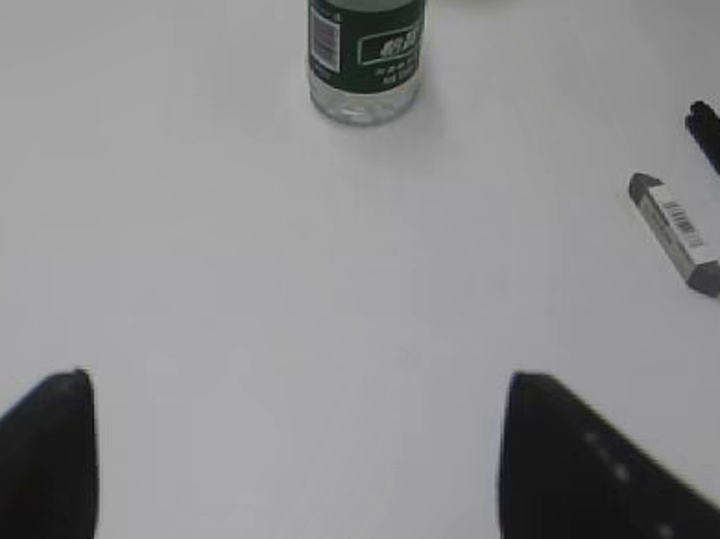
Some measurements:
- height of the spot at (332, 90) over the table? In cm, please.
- 2.1 cm
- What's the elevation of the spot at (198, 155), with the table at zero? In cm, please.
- 0.0 cm
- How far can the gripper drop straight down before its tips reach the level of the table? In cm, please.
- 23.0 cm
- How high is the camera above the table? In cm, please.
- 34.5 cm
